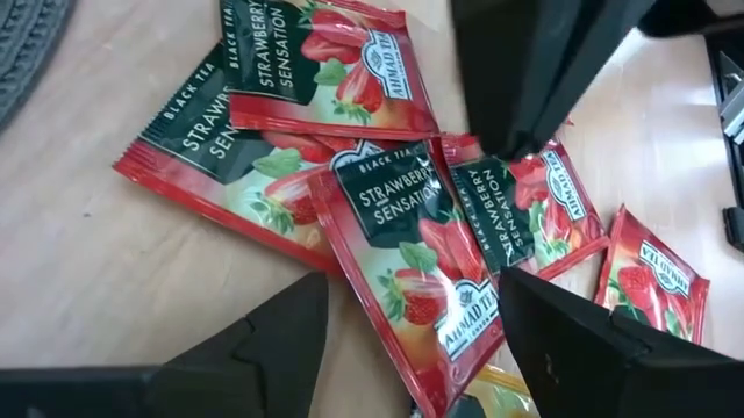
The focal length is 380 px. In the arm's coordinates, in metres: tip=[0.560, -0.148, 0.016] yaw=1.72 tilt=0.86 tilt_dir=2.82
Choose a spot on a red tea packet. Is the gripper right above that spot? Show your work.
Red tea packet: at (533, 218)
Spot straight below the gripper: (407, 279)
Error right in the image ≈ 0.060 m
Error up in the image ≈ 0.030 m
Image right, in the arm's axes = (cos(yaw), sin(yaw)) = (cos(1.72), sin(1.72)) = (-0.149, 0.989)
Image up, in the arm's axes = (-sin(yaw), cos(yaw)) = (-0.989, -0.149)
Move = error right × image right + error up × image up = 0.060 × (-0.149, 0.989) + 0.030 × (-0.989, -0.149) = (-0.039, 0.055) m
Goal = tip + move = (0.560, -0.148) + (-0.039, 0.055) = (0.521, -0.093) m
Distance to move = √((-0.039)² + 0.055²) = 0.067 m
Lined up (within 0.02 m)? 0.067 ≥ 0.02, so no
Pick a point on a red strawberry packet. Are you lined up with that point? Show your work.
Red strawberry packet: at (652, 286)
Spot straight below the gripper: (407, 279)
Error right in the image ≈ 0.129 m
Error up in the image ≈ 0.009 m
Image right, in the arm's axes = (cos(yaw), sin(yaw)) = (cos(1.72), sin(1.72)) = (-0.149, 0.989)
Image up, in the arm's axes = (-sin(yaw), cos(yaw)) = (-0.989, -0.149)
Move = error right × image right + error up × image up = 0.129 × (-0.149, 0.989) + 0.009 × (-0.989, -0.149) = (-0.028, 0.126) m
Goal = tip + move = (0.560, -0.148) + (-0.028, 0.126) = (0.532, -0.022) m
Distance to move = √((-0.028)² + 0.126²) = 0.129 m
Lined up (within 0.02 m)? 0.129 ≥ 0.02, so no
